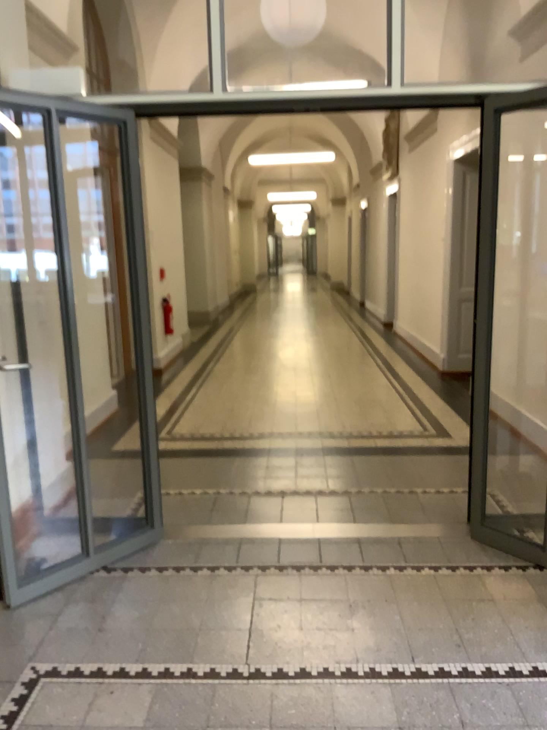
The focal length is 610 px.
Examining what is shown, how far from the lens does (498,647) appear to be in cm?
228

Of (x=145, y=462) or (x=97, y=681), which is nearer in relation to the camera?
(x=97, y=681)

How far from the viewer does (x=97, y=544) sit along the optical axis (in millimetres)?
2955

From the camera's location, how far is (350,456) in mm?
4410

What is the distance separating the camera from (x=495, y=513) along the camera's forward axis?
3.37 metres

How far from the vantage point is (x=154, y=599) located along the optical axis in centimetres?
266

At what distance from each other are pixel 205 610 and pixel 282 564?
485 mm

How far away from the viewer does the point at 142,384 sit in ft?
9.88

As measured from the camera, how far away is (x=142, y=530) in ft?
10.3

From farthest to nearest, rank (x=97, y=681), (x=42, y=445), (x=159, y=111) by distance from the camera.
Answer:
(x=42, y=445) > (x=159, y=111) > (x=97, y=681)

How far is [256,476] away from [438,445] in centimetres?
143

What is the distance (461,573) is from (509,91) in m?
2.16

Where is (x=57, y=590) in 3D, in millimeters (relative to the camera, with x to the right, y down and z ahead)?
(-966, 1045, 2742)

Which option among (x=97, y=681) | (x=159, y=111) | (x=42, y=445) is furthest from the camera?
(x=42, y=445)

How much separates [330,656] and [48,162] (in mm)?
2385

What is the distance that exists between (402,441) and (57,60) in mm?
3710

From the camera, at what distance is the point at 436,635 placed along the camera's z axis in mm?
2354

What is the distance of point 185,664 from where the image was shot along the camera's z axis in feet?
7.32

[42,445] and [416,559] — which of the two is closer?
[416,559]

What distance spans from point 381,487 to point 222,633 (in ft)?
5.59

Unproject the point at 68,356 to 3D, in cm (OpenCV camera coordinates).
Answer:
(-103, 0, 308)

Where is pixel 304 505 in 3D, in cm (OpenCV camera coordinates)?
(19, 87, 361)
